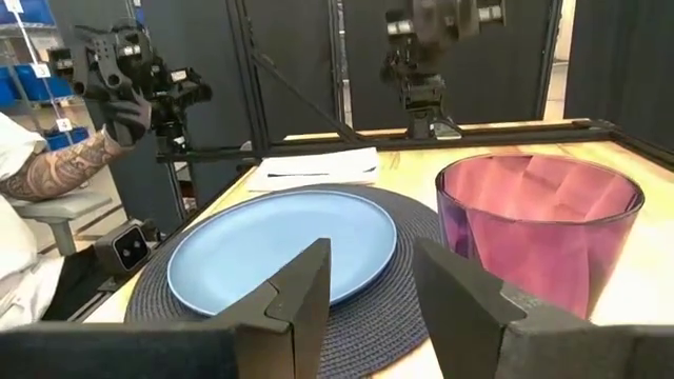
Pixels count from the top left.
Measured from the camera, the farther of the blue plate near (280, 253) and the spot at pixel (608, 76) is the spot at pixel (608, 76).
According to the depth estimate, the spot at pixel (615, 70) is 130.0 centimeters from the camera.
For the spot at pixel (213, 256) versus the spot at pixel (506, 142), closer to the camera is the spot at pixel (213, 256).
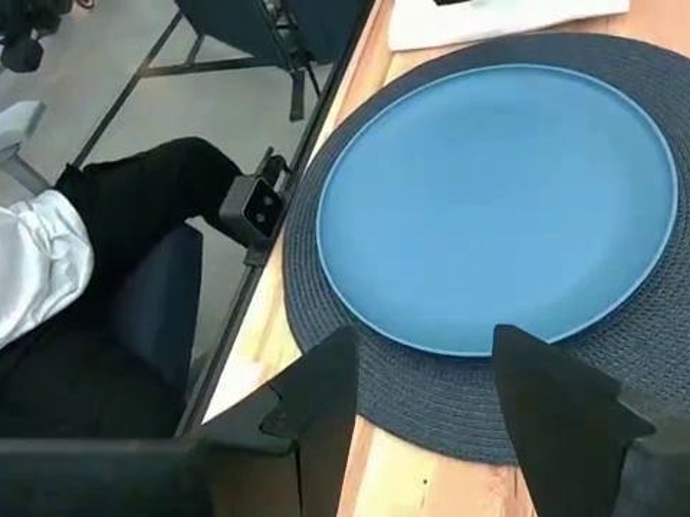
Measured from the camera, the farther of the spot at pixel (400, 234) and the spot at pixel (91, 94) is the spot at pixel (91, 94).
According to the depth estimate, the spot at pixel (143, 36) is 279.1 centimeters from the camera.
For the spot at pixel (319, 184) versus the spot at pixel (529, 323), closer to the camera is the spot at pixel (529, 323).
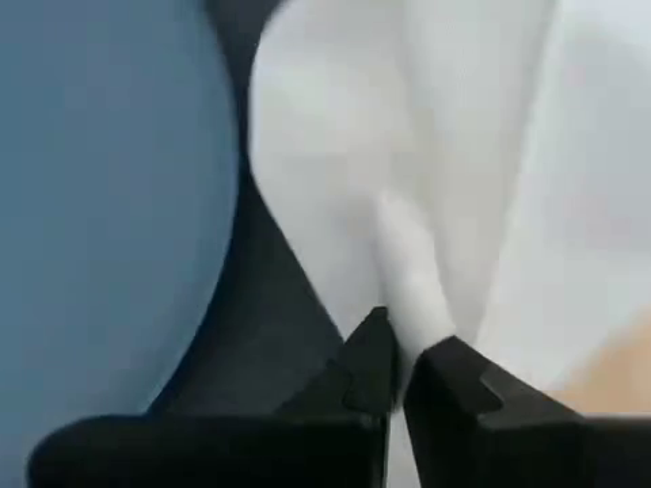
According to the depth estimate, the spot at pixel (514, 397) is 6.0 centimeters from the camera.
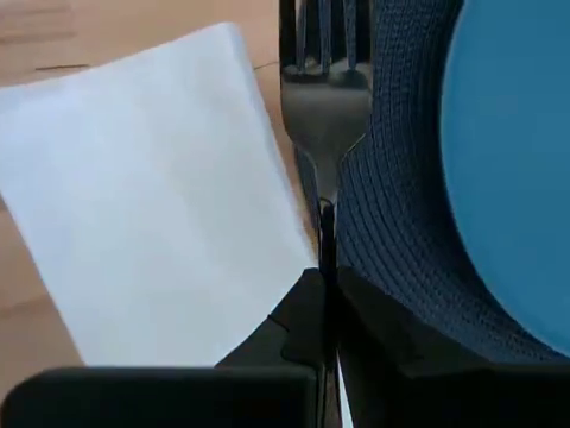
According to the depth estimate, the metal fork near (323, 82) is 9.4 centimeters from the camera.
